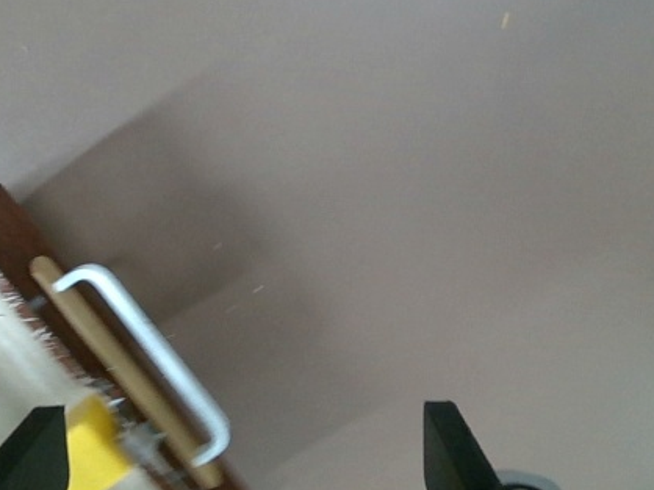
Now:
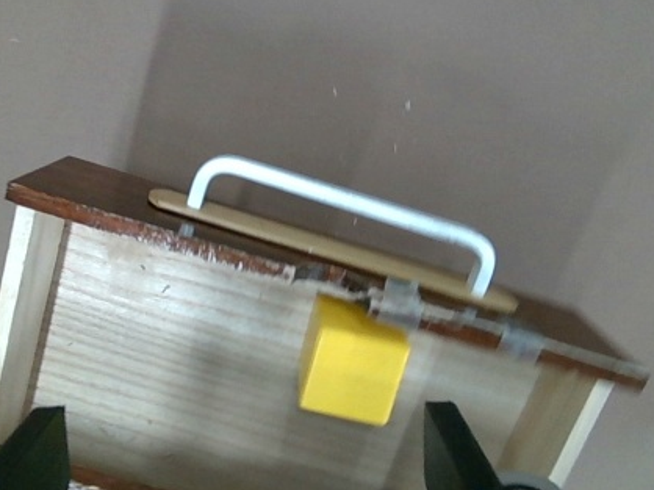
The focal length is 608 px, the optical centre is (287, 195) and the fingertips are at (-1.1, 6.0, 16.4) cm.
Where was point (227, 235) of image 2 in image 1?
[63, 326]
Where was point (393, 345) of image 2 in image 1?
[117, 465]
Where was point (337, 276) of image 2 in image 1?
[114, 398]
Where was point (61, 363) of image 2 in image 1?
out of view
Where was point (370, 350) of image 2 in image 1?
[101, 457]
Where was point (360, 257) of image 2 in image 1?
[143, 392]
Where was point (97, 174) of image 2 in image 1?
[9, 216]
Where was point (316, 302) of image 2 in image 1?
[89, 400]
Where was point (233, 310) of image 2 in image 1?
[34, 361]
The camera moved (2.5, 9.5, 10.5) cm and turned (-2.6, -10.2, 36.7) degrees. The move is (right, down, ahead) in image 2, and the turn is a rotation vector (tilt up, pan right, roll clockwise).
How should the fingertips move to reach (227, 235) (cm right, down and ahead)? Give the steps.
Same point in image 1: (63, 326)
Lens distortion: small
With the camera's turn undone = (63, 326) rotated by (2.6, 10.2, -36.7) degrees = (281, 365)
Disparity in y = 365 − 235 = 130 px
Pixels from centre = 365 − 195 = 170 px
Depth = (focal length × move down − pixels from centre × move ahead) ÷ disparity = (608 × 9.5 − 170 × 10.5) ÷ 130 = (5776 − 1785) ÷ 130 = 3991 ÷ 130 = 30.7 cm
Right of the camera = (x − centre x) × depth ÷ focal length = (227 − 287) × 30.7 ÷ 608 = -3.0 cm
Down from the camera = (y − centre y) × depth ÷ focal length = (235 − 195) × 30.7 ÷ 608 = 2.0 cm
From the fingertips = (right, down, depth) − fingertips = (-3.0, 2.0, 30.7) − (-1.1, 6.0, 16.4) = (-1.9, -4.0, 14.3) cm
Is that point where the fingertips would close? no
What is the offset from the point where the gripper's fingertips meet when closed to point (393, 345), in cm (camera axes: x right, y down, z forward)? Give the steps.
Same point in image 1: (117, 465)
Lens distortion: small
With the camera's turn undone = (117, 465) rotated by (2.6, 10.2, -36.7) degrees = (403, 446)
Disparity in y = 446 − 345 = 101 px
Pixels from centre = 446 − 195 = 251 px
Depth = (focal length × move down − pixels from centre × move ahead) ÷ disparity = (608 × 9.5 − 251 × 10.5) ÷ 101 = (5776 − 2635.5) ÷ 101 = 3140.5 ÷ 101 = 31.1 cm
Right of the camera = (x − centre x) × depth ÷ focal length = (393 − 287) × 31.1 ÷ 608 = 5.4 cm
Down from the camera = (y − centre y) × depth ÷ focal length = (345 − 195) × 31.1 ÷ 608 = 7.7 cm
From the fingertips = (right, down, depth) − fingertips = (5.4, 7.7, 31.1) − (-1.1, 6.0, 16.4) = (6.5, 1.7, 14.7) cm
Is that point where the fingertips would close? no
